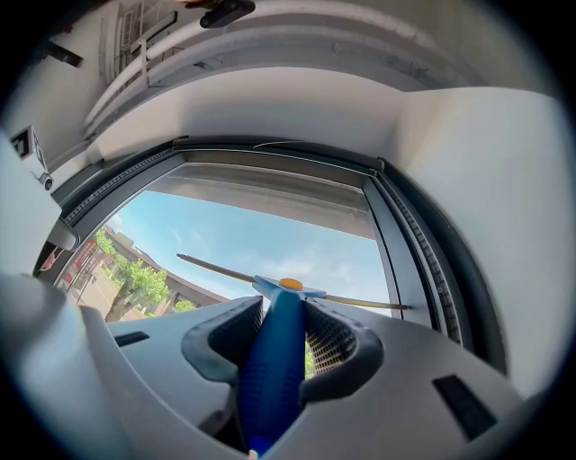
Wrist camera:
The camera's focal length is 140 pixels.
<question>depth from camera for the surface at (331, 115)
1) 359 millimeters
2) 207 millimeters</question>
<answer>1</answer>
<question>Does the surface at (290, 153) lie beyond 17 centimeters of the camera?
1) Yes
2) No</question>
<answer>1</answer>
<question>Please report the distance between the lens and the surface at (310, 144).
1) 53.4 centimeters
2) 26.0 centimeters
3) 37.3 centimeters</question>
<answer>3</answer>
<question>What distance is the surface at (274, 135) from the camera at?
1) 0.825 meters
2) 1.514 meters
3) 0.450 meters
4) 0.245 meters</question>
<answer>3</answer>
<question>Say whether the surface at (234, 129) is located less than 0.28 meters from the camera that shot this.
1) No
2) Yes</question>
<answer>1</answer>
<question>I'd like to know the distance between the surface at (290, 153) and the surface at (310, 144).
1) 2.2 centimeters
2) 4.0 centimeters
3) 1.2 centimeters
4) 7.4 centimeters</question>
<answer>4</answer>
